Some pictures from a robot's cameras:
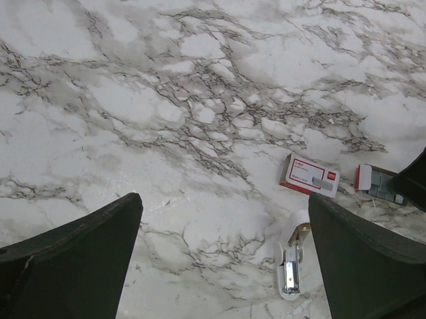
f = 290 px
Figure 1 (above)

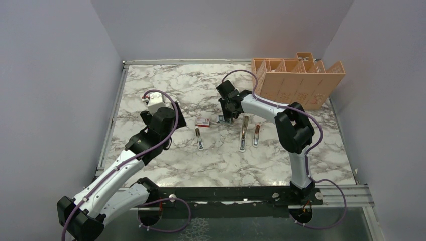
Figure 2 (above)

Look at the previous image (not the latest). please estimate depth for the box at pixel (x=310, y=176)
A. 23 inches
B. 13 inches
B
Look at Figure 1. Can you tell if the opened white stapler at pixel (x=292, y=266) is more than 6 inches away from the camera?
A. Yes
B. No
A
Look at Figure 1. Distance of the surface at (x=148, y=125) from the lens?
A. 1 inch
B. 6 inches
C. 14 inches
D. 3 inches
C
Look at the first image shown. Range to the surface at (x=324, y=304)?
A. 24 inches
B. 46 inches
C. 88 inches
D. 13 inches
D
